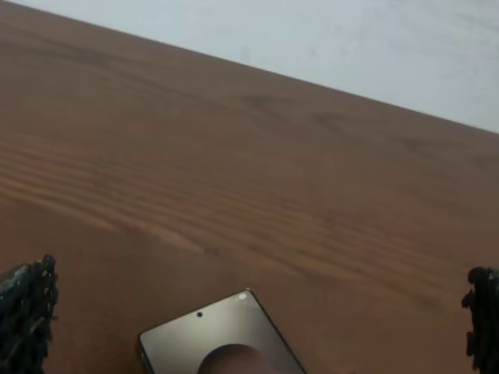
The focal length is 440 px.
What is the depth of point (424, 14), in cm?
57.2
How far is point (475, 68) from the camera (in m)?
0.606
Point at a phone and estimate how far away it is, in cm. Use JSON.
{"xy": [221, 343], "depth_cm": 25.1}
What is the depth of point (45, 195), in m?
0.322
